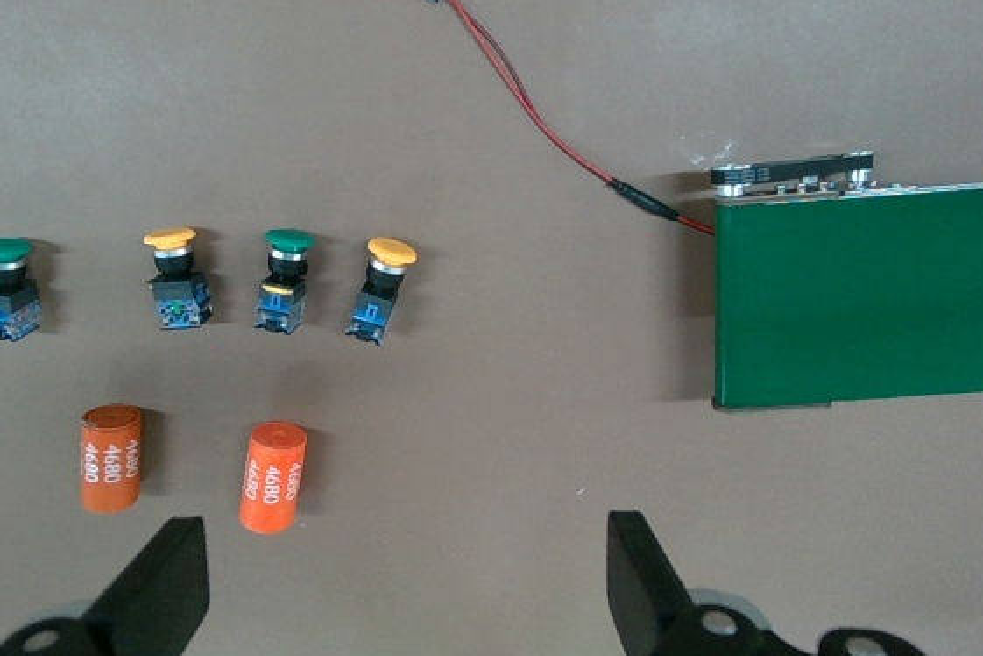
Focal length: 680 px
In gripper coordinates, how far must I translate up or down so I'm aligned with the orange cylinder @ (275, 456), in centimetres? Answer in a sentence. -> The gripper's vertical error to the orange cylinder @ (275, 456), expressed in its own frame, is 12.0 centimetres down.
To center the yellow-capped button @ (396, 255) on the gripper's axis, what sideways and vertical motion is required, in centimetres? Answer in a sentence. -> To center the yellow-capped button @ (396, 255) on the tool axis, the gripper moves 3.4 centimetres to the left and 4.4 centimetres up.
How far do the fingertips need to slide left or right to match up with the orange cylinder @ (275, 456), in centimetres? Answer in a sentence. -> The horizontal offset in the image from the tool tip to the orange cylinder @ (275, 456) is 13.4 centimetres to the left.
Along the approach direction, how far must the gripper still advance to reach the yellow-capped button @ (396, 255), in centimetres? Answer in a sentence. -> The forward distance from the fingertips along the gripper's pointing direction to the yellow-capped button @ (396, 255) is 35.6 centimetres.
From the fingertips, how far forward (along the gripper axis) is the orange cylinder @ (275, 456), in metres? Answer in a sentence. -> Only counting the approach direction, the orange cylinder @ (275, 456) is forward of the fingertip plane by 0.374 metres.
